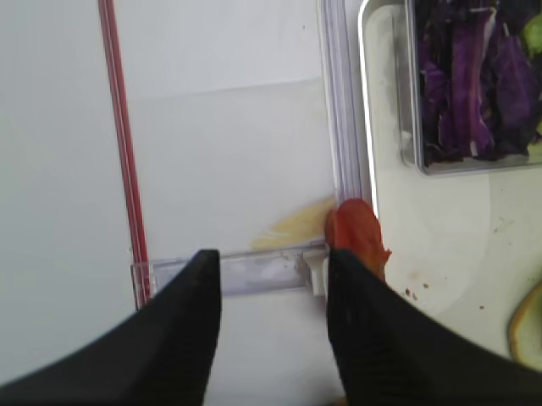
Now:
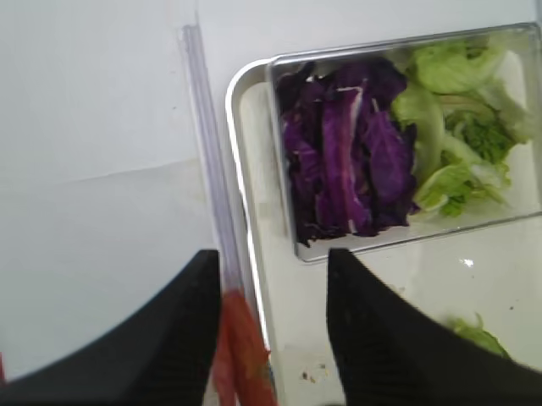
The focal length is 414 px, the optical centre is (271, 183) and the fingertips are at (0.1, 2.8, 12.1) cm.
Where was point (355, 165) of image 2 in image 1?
[482, 88]
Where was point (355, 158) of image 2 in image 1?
[483, 80]
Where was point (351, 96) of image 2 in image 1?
[485, 15]
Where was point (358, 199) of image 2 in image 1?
[483, 121]
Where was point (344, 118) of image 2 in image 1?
[477, 38]
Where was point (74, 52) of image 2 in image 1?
out of view
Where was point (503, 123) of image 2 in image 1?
out of view
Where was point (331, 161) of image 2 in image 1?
[459, 82]
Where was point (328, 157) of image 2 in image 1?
[456, 78]
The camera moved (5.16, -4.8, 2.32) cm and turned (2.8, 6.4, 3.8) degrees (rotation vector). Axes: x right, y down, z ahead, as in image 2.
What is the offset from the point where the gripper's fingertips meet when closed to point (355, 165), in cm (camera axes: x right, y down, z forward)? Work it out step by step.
In image 1: (482, 88)
Lens distortion: small
With the camera's turn undone = (482, 88) rotated by (-2.8, -6.4, -3.8) degrees = (419, 102)
Shift in x = 419 - 355 = 64 px
Pixels from centre = 419 - 271 = 148 px
Depth = (focal length · move right - pixels from centre · move ahead) / shift = (414 · 5.16 - 148 · 2.32) / 64 = (2136.24 - 343.36) / 64 = 1792.88 / 64 = 28.0 cm
Right of the camera = (x - centre x) · depth / focal length = (355 - 271) · 28.0 / 414 = 5.7 cm
Down from the camera = (y - centre y) · depth / focal length = (165 - 183) · 28.0 / 414 = -1.2 cm
Offset = (right, down, depth) - fingertips = (5.7, -1.2, 28.0) - (0.1, 2.8, 12.1) = (5.6, -4.0, 15.9) cm
Is that point where the fingertips would close? no
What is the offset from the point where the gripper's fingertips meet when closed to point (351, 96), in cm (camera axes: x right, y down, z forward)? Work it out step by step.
In image 1: (485, 15)
Lens distortion: small
With the camera's turn undone = (485, 15) rotated by (-2.8, -6.4, -3.8) degrees = (416, 34)
Shift in x = 416 - 351 = 65 px
Pixels from centre = 416 - 271 = 145 px
Depth = (focal length · move right - pixels from centre · move ahead) / shift = (414 · 5.16 - 145 · 2.32) / 65 = (2136.24 - 336.4) / 65 = 1799.84 / 65 = 27.7 cm
Right of the camera = (x - centre x) · depth / focal length = (351 - 271) · 27.7 / 414 = 5.4 cm
Down from the camera = (y - centre y) · depth / focal length = (96 - 183) · 27.7 / 414 = -5.8 cm
Offset = (right, down, depth) - fingertips = (5.4, -5.8, 27.7) - (0.1, 2.8, 12.1) = (5.3, -8.6, 15.6) cm
Is that point where the fingertips would close? no
